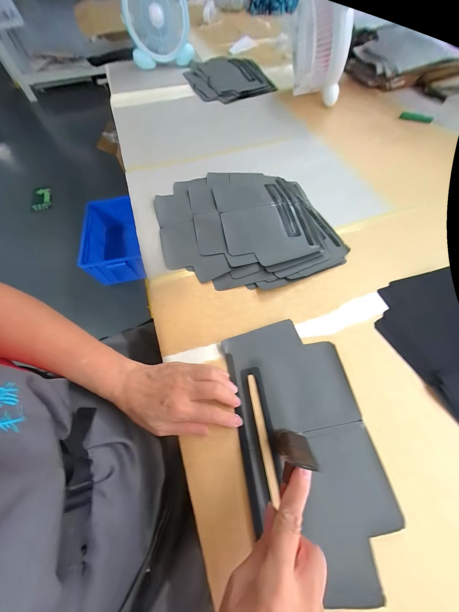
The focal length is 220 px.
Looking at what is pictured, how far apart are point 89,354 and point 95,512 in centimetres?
16.0

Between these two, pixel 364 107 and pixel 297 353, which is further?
pixel 364 107

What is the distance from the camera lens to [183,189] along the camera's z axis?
1.652ft

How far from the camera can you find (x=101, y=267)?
110.7cm

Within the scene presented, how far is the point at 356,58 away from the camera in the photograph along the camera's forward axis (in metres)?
0.695

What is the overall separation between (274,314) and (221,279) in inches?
4.38

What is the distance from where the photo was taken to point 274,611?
14.5 centimetres

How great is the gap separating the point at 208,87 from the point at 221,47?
223 millimetres

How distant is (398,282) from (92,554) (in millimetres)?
541

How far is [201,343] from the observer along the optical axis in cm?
33.4

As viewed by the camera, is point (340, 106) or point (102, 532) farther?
point (340, 106)

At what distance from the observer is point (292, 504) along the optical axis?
189mm

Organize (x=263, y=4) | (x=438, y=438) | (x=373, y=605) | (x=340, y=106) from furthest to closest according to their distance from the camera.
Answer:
(x=263, y=4) > (x=340, y=106) > (x=438, y=438) > (x=373, y=605)

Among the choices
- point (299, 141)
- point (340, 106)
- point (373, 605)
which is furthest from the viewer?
point (340, 106)

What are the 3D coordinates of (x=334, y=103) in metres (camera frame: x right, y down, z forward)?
(0.313, -0.605, 0.648)

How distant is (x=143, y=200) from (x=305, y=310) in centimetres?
42.9

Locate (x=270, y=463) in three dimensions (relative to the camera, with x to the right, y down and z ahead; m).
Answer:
(0.050, 0.193, 0.266)

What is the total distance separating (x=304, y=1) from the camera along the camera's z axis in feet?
1.644

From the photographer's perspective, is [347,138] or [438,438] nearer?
[438,438]

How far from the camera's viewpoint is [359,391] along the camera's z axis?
0.993ft

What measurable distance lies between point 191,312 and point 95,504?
248 millimetres

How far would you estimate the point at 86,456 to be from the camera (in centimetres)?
23.9

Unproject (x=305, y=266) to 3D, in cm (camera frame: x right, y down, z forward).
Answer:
(13.8, -7.2, 39.3)
